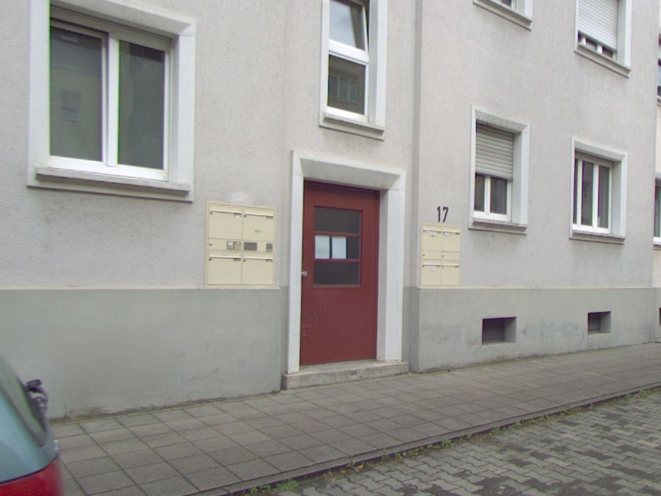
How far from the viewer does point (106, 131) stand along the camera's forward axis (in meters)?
5.64

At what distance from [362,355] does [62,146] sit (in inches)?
159

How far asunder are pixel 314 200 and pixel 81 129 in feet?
8.51

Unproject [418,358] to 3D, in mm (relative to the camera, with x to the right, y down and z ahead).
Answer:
(1141, 1382, 7554)

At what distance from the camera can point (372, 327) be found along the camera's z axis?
24.7ft

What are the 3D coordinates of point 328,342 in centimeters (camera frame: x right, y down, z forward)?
(-2, 110, 711)

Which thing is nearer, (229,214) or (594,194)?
(229,214)

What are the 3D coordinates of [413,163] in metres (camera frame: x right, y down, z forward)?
(1.09, -1.06, 7.73)

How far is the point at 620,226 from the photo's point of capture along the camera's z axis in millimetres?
10885

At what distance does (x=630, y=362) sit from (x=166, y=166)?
7183mm

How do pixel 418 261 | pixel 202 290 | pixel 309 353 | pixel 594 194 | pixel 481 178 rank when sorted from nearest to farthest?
pixel 202 290 → pixel 309 353 → pixel 418 261 → pixel 481 178 → pixel 594 194

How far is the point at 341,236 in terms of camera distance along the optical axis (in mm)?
7334

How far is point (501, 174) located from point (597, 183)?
2930mm

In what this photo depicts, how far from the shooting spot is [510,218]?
9.10 meters

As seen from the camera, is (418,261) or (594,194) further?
(594,194)

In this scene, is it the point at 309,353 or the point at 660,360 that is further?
the point at 660,360

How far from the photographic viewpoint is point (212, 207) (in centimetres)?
597

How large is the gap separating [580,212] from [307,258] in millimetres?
5862

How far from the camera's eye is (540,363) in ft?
27.5

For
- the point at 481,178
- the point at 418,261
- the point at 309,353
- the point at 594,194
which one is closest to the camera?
the point at 309,353

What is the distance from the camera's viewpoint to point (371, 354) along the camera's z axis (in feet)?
24.7

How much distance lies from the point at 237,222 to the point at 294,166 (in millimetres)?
998

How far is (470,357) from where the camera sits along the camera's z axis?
807cm
